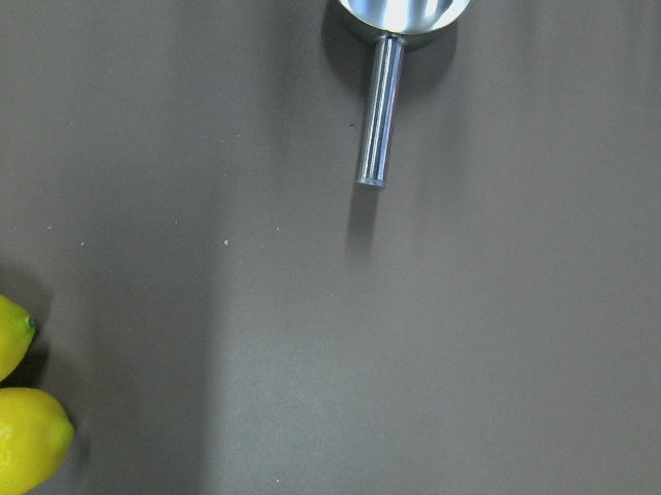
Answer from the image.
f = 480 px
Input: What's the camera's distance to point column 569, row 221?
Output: Approximately 14.0 in.
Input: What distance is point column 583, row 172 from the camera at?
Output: It's about 13.9 in away.
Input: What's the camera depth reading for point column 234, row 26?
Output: Estimated at 13.1 in.
